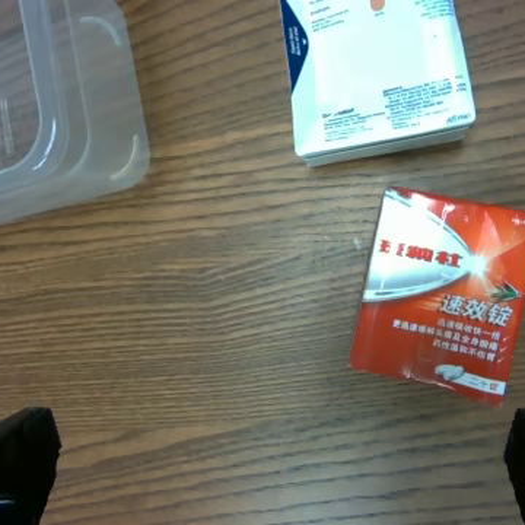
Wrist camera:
Should a planner that only sees the left half of the picture be able to grasp the red box at (446, 298)?
A. yes
B. no
B. no
If the robot was trying to centre the white box at (375, 66), did its aim overshoot to the left?
A. no
B. yes
B. yes
